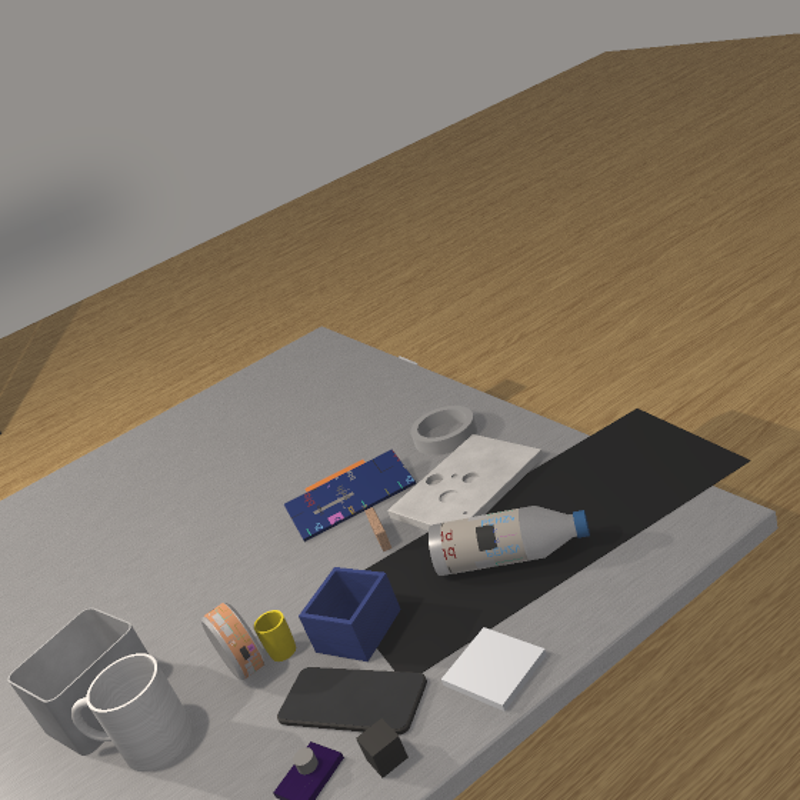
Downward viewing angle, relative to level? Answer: 27 degrees
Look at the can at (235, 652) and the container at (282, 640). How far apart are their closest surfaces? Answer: 0.6 centimetres
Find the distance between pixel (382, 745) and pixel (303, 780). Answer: 8.9 centimetres
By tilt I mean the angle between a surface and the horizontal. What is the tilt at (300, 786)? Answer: 0 degrees
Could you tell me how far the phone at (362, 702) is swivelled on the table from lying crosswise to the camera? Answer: 20 degrees
